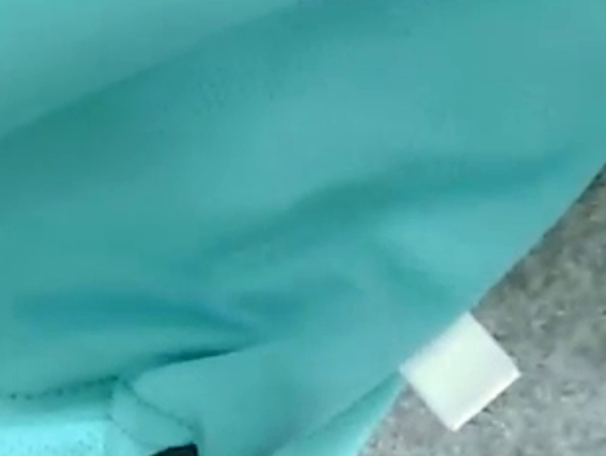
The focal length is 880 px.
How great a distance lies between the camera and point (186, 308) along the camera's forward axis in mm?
131

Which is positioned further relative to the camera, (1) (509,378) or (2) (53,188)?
(1) (509,378)

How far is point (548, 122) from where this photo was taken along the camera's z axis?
5.17 inches

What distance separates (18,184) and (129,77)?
2.2 centimetres

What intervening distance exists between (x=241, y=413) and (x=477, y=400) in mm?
43

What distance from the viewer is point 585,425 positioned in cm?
15.7

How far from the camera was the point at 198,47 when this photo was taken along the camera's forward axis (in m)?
0.12

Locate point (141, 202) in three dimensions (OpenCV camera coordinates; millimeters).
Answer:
(-23, -4, 127)

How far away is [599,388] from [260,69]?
82 mm

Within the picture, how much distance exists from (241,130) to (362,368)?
1.58 inches

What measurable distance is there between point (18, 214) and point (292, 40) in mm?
46

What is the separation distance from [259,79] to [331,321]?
0.121 feet

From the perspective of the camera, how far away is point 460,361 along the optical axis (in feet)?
0.46

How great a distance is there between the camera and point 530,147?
0.433ft

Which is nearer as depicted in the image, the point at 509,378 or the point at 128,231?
the point at 128,231

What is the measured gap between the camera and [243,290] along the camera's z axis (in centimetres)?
13.1

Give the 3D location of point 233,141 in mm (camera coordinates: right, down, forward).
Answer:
(-10, -12, 127)

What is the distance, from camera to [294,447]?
136 millimetres

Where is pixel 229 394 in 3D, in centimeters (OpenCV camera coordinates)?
(-1.1, 2.5, 13.0)

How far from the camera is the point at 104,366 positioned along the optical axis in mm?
132
